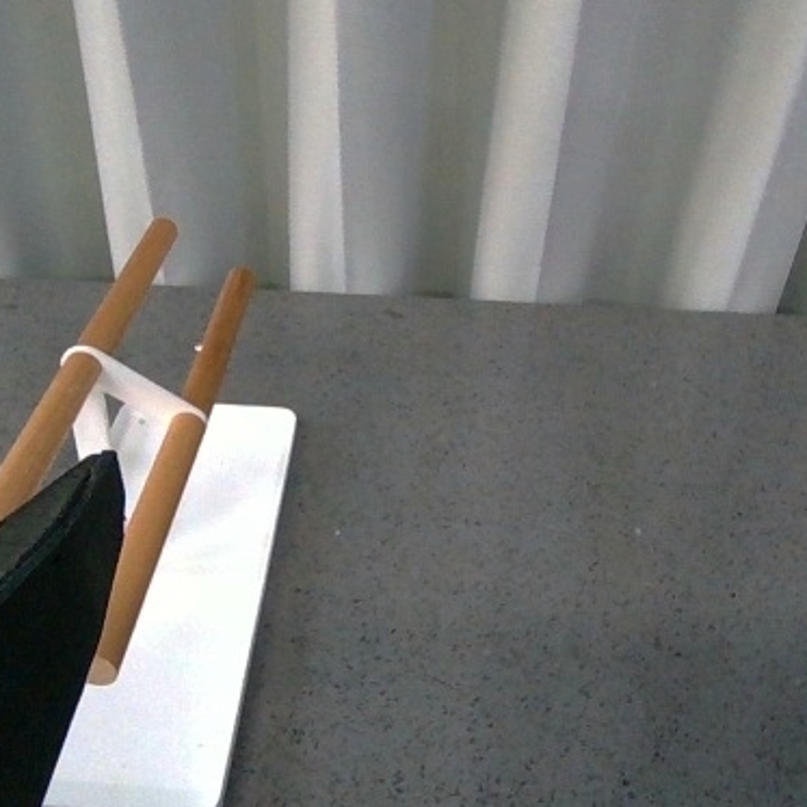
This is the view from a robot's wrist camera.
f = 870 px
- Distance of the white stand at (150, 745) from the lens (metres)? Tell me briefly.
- I'd estimate 0.359 m.
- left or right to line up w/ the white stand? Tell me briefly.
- Left, that's it.
